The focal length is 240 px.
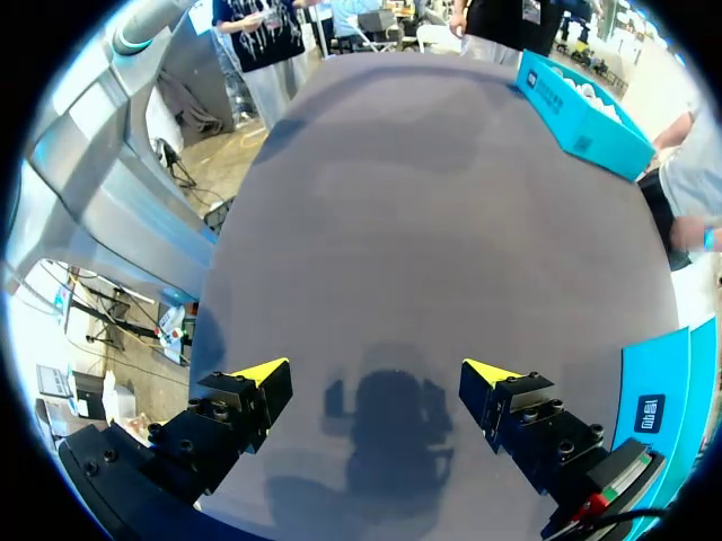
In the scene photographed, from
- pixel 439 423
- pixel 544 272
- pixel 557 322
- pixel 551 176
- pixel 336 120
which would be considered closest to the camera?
pixel 439 423

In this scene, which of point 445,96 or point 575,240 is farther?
point 445,96

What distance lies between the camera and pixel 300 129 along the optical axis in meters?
0.402

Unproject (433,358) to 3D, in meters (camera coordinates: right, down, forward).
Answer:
(0.060, 0.087, 0.236)

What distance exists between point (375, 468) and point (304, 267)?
0.255 meters

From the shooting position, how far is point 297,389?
9.26 inches

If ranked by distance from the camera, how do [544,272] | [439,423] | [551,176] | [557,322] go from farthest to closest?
1. [551,176]
2. [544,272]
3. [557,322]
4. [439,423]

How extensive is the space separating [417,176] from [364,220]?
109 mm

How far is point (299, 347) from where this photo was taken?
252 mm

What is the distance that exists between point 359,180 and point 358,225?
82mm

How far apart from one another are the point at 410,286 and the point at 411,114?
36.0 cm

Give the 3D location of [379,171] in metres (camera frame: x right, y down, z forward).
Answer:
(0.004, -0.160, 0.334)

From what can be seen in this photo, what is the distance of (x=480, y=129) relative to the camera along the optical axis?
364 millimetres

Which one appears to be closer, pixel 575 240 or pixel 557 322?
pixel 557 322

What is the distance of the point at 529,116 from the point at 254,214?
0.637 metres

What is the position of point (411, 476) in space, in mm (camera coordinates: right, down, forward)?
(38, 218, 190)

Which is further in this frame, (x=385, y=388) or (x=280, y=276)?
(x=280, y=276)

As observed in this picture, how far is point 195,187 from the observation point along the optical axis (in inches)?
60.61

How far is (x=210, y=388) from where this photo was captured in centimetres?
6.1

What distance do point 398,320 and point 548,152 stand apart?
0.450 meters

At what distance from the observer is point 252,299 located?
0.278 m

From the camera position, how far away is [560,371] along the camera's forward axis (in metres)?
0.211

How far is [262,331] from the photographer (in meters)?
0.262
